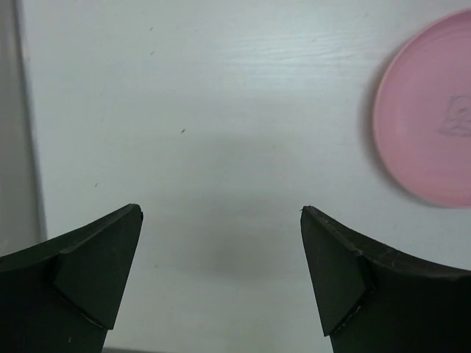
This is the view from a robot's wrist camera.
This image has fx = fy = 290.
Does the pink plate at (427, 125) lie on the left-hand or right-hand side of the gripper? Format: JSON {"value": "right"}
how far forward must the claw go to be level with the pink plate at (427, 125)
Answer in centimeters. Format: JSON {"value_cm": 16}
